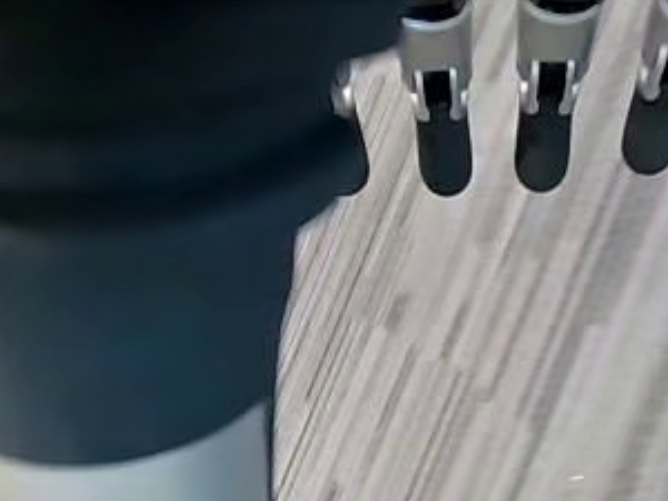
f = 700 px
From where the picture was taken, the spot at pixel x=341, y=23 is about 5.1 centimeters away.
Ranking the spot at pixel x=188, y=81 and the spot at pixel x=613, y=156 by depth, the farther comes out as the spot at pixel x=613, y=156.
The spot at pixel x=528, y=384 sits 69.6 centimeters from the camera.
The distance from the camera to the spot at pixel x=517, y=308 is 73.2 centimeters.
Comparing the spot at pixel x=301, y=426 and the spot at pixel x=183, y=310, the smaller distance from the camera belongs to the spot at pixel x=183, y=310.
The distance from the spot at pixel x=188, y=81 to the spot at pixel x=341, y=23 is 1.2 centimeters.
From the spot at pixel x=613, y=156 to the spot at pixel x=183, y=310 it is 72.4 centimeters.
